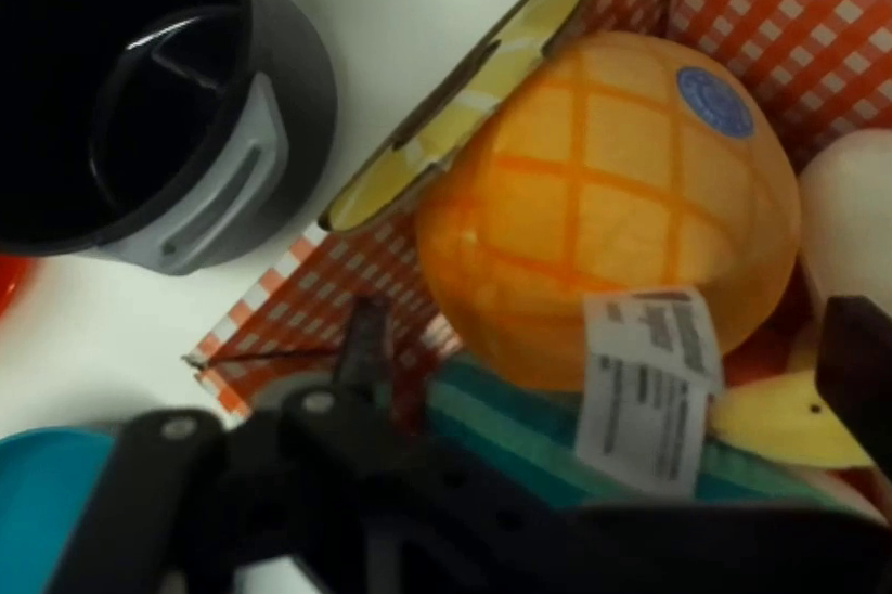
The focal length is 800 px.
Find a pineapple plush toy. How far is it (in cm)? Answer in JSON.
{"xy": [609, 198], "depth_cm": 14.7}
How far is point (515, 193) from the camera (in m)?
0.152
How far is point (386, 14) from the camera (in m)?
0.299
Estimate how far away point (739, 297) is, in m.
0.156
